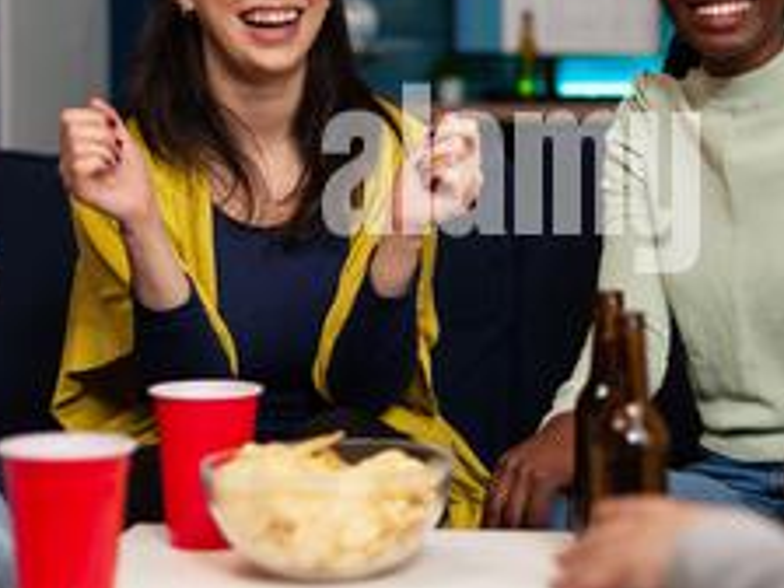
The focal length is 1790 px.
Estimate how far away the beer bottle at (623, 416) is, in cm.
145.0
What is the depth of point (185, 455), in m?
1.556
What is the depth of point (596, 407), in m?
1.467
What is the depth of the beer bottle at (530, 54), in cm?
538.1
